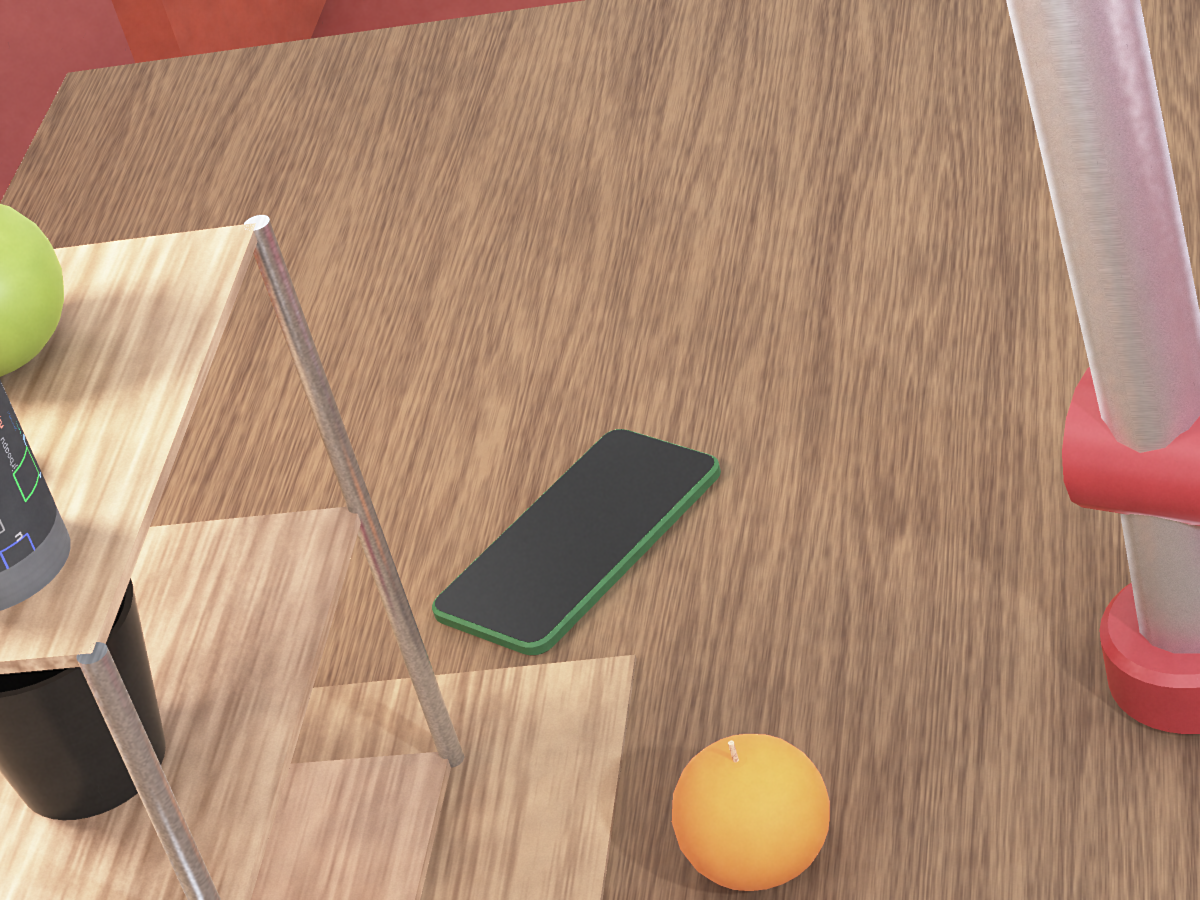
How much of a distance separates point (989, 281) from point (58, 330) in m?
0.583

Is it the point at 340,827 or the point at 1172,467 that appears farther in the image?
the point at 340,827

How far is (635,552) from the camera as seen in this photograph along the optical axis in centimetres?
142.7

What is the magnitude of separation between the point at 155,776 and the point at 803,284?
0.668 m

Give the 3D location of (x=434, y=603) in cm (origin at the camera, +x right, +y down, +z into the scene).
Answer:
(-8.1, 7.5, 143.0)

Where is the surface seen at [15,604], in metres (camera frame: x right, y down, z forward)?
(-0.200, 0.053, 1.005)

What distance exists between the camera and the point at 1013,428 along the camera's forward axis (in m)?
1.444

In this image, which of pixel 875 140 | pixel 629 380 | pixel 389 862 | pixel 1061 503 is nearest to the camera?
pixel 389 862

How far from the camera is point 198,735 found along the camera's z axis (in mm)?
1160

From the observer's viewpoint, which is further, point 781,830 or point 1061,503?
point 1061,503

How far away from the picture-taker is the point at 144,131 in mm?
1893

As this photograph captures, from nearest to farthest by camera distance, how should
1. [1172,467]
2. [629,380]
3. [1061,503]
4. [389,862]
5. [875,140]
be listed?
[1172,467] < [389,862] < [1061,503] < [629,380] < [875,140]

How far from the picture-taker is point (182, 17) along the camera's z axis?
3.096 metres

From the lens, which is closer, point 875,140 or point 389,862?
point 389,862

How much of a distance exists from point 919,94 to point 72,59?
6.832 ft

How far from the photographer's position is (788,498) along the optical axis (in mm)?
1443

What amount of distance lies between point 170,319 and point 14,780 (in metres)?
0.187

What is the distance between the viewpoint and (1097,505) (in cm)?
120.4

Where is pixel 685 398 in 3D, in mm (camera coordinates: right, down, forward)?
(45, -27, 1527)

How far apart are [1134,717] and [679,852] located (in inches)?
8.05

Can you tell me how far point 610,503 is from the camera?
57.44 inches

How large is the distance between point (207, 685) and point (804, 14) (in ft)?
2.560

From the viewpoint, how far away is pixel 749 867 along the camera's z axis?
120.8 centimetres
